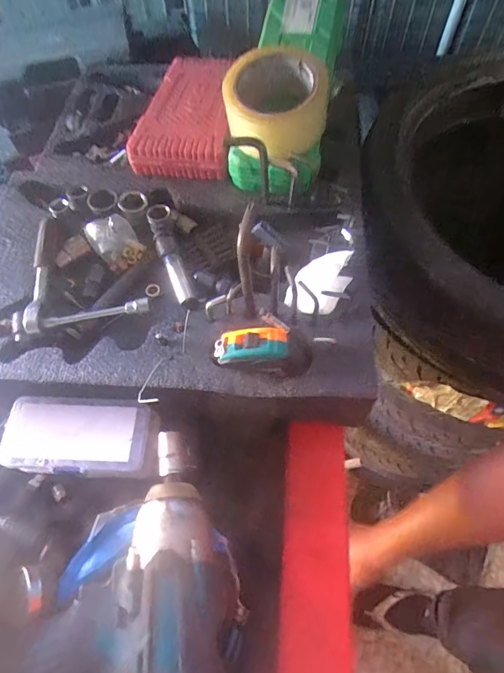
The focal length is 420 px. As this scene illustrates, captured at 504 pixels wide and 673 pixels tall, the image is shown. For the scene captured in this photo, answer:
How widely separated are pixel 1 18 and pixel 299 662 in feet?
5.051

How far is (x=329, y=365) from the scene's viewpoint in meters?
0.376

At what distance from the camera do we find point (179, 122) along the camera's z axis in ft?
1.634

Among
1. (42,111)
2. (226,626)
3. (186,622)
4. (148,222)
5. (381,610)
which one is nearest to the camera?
(186,622)

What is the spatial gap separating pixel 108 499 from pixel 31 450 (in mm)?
86

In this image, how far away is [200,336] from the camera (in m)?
0.391

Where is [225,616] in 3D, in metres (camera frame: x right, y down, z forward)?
(-0.022, 0.232, 0.349)

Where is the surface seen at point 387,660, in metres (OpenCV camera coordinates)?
(0.344, 0.823, 1.069)

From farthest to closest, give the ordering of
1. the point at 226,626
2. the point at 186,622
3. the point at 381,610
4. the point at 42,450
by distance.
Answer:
the point at 381,610, the point at 42,450, the point at 226,626, the point at 186,622

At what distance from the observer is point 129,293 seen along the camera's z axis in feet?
1.458

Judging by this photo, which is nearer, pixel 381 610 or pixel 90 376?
pixel 90 376

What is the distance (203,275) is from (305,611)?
0.327 metres

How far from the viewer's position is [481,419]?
0.611 meters

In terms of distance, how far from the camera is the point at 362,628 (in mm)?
1093

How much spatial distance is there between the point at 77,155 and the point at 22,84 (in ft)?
1.597

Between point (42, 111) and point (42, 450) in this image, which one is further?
point (42, 111)

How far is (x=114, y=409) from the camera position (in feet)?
1.301

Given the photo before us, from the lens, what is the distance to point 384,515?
3.623 ft

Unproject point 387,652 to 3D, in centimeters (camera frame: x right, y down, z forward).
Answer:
(34.7, 80.5, 107.4)

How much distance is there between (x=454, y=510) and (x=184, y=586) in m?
0.324

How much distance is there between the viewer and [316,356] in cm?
37.8

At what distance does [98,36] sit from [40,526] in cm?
97.0

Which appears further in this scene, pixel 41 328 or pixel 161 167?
pixel 161 167
